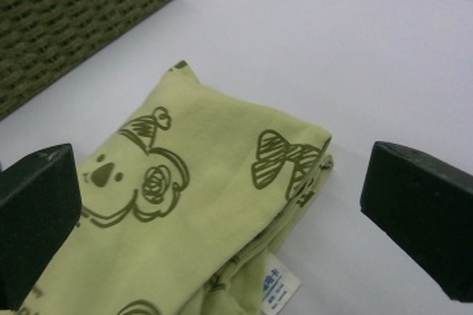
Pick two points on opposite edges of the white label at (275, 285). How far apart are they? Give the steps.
True size ≈ 1.6 cm
Endpoints: (263, 285), (296, 287)
Apparent size = √((296 - 263)² + (287 - 285)²) = 33 px
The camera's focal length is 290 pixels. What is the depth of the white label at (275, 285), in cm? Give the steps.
Depth = focal length · true size / apparent size = 290 · 1.6 / 33 = 14.1 cm
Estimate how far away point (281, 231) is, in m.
0.16
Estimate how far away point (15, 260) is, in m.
0.06
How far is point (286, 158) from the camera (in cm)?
14.9
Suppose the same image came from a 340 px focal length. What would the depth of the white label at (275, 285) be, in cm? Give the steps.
Depth = focal length · true size / apparent size = 340 · 1.6 / 33 = 16.5 cm
